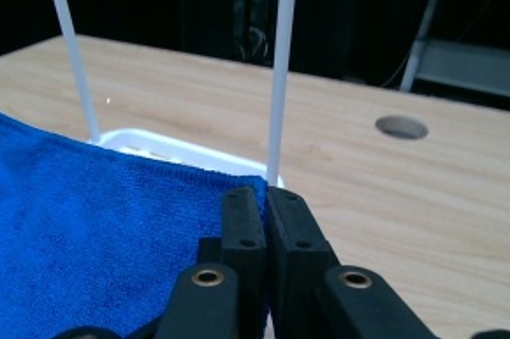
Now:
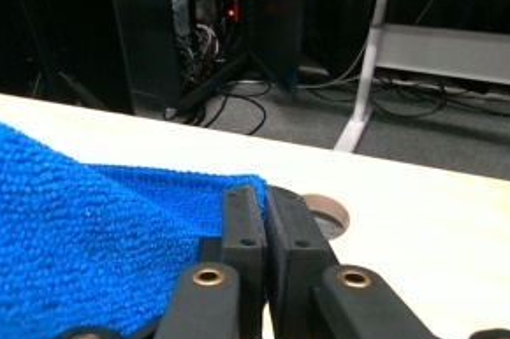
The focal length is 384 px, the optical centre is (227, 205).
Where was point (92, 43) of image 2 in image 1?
[155, 35]
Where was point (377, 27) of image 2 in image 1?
[421, 40]
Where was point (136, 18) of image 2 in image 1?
[199, 15]
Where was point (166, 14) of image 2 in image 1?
[226, 12]
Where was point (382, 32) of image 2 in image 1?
[425, 46]
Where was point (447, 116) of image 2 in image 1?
hidden
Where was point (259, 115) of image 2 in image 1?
hidden
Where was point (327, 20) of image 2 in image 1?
[372, 33]
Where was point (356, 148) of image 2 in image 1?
hidden
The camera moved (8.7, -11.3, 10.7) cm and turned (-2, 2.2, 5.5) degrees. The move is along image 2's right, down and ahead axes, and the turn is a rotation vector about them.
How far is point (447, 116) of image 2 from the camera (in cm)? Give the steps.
Match in image 1: hidden, so can't triangulate
Depth ~ 155.9 cm
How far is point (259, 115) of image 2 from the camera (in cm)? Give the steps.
Match in image 1: hidden, so can't triangulate
Depth ~ 166.3 cm
